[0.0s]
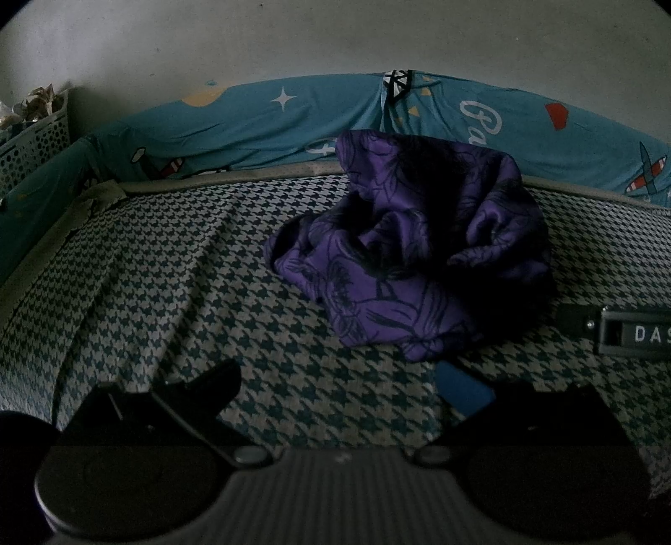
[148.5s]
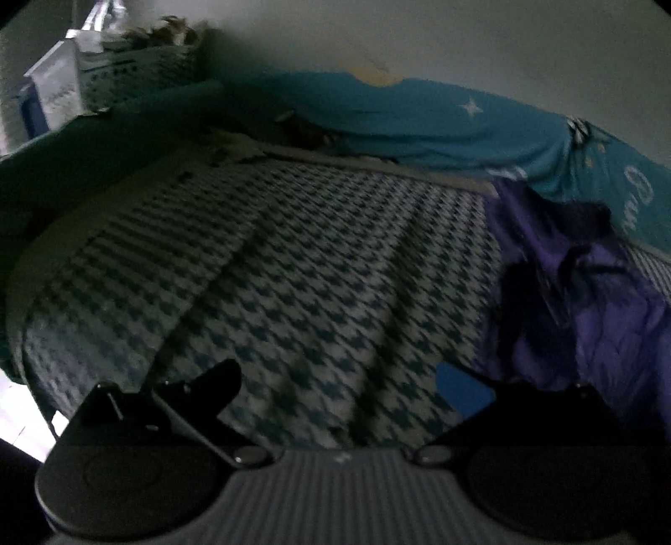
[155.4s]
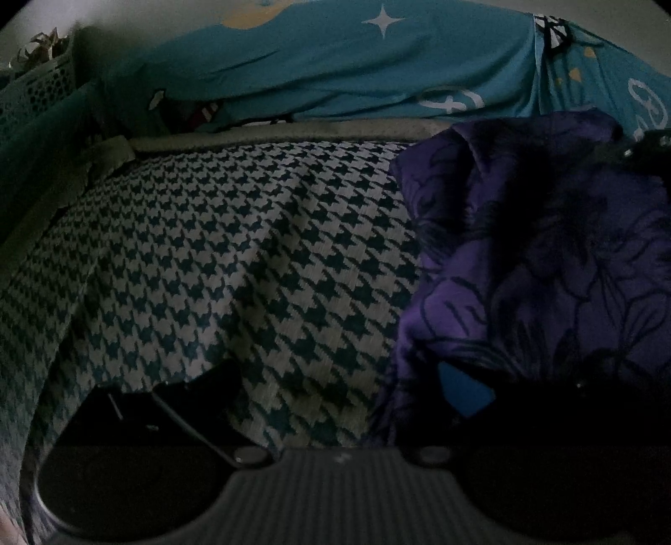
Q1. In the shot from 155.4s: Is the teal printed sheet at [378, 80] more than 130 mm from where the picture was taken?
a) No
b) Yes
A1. b) Yes

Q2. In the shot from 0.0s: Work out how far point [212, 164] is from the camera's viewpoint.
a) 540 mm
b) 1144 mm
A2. a) 540 mm

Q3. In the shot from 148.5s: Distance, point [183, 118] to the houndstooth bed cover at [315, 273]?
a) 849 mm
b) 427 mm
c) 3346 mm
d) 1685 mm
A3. b) 427 mm

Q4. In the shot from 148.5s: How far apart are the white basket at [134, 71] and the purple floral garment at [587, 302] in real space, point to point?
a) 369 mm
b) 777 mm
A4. b) 777 mm

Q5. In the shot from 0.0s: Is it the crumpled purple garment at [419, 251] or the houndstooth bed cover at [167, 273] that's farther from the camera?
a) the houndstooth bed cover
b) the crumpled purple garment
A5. a) the houndstooth bed cover

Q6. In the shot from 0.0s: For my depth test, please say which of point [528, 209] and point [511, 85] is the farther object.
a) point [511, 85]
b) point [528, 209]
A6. a) point [511, 85]

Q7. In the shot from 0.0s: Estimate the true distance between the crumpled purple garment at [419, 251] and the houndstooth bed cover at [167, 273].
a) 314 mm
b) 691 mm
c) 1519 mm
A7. a) 314 mm

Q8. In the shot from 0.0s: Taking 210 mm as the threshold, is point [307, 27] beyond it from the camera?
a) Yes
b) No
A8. a) Yes

